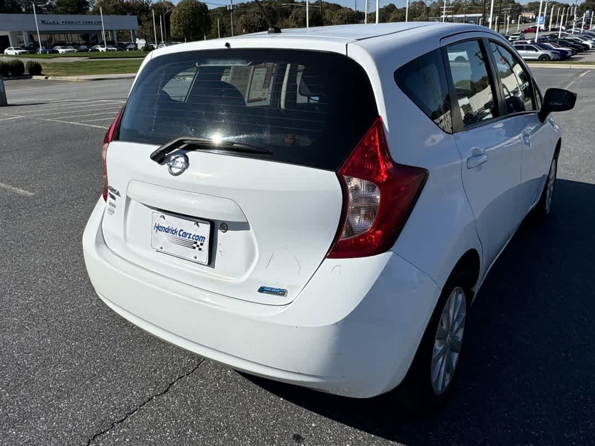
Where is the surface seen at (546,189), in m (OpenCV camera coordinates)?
(2.21, -0.30, 4.59)

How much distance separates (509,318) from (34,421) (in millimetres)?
2711

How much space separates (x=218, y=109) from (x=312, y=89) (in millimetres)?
471

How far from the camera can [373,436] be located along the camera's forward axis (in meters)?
2.34

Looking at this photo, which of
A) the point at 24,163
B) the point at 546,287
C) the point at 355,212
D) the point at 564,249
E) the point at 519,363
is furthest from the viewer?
the point at 24,163

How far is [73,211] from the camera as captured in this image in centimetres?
510

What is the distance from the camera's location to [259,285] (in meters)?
2.06

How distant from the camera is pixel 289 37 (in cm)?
228

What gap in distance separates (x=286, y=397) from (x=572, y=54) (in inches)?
1913

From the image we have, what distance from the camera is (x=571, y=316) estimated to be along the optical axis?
3.27 metres

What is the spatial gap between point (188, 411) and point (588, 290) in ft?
9.17

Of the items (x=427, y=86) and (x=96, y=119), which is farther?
(x=96, y=119)

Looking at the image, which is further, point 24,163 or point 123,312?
point 24,163

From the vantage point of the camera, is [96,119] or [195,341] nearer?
[195,341]

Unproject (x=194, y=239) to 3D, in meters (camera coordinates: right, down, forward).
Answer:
(-0.45, 0.07, 2.20)

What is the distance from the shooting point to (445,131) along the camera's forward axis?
7.61ft

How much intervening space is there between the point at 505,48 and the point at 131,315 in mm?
3113

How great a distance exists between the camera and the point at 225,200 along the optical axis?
2065 millimetres

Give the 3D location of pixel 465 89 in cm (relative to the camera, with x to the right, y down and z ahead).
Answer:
(89, -71, 268)

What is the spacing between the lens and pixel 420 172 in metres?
2.03

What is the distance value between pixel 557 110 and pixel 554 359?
6.18 ft

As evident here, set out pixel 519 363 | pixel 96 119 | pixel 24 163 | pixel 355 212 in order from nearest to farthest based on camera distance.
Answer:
1. pixel 355 212
2. pixel 519 363
3. pixel 24 163
4. pixel 96 119

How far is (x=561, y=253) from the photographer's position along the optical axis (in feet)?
13.7
